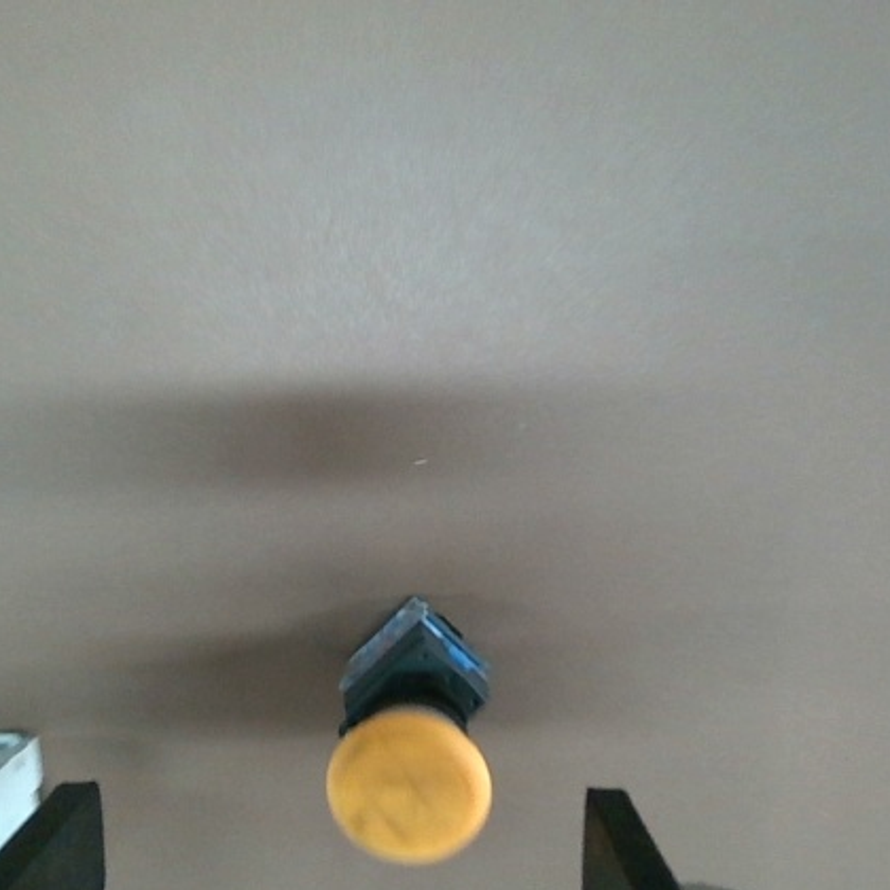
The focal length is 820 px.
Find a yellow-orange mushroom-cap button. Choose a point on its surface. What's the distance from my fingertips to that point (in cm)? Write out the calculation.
Where the fingertips would meet: at (351, 810), depth ≈ 16.4 cm
Yellow-orange mushroom-cap button: at (407, 778), depth ≈ 19.0 cm
Ahead = object depth − fingertip depth = 19.0 − 16.4 = 2.6 cm
Right of the fingertips ≈ 1.1 cm
Down from the fingertips ≈ 0.2 cm
Total distance = √(ahead² + right² + down²) = √(2.6² + 1.1² + 0.2²) = 2.8 cm
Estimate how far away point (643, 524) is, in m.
0.262
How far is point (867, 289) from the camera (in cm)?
25.0
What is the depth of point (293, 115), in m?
0.233
